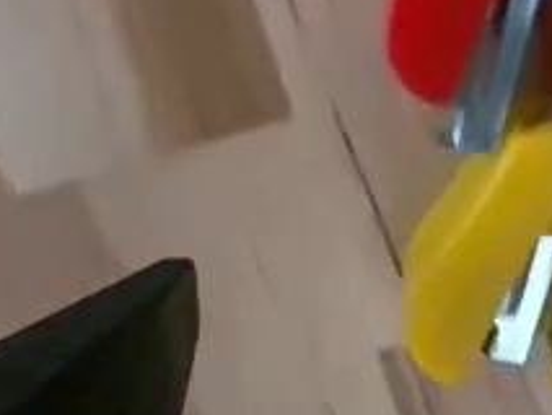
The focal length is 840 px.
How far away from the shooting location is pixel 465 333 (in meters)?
0.114

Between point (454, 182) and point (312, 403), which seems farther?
point (312, 403)

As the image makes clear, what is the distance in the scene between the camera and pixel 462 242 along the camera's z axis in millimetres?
109

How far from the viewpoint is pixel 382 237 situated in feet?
0.422

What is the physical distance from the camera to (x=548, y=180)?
10.3cm

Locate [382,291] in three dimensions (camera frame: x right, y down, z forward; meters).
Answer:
(0.017, 0.013, 0.132)

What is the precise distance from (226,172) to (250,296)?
0.021 m

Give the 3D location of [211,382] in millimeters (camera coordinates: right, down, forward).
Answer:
(-10, 29, 142)

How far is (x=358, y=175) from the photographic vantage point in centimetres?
12.6

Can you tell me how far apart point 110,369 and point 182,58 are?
2.05 inches

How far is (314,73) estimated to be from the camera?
0.396ft

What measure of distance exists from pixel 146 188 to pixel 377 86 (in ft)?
0.125

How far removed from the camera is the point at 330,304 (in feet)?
0.440

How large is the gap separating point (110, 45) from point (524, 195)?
0.204 ft

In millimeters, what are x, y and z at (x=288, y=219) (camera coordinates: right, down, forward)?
(2, 2, 130)

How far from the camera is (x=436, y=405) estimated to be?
138 mm

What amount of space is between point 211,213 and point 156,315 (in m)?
0.037

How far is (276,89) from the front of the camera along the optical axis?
0.402ft
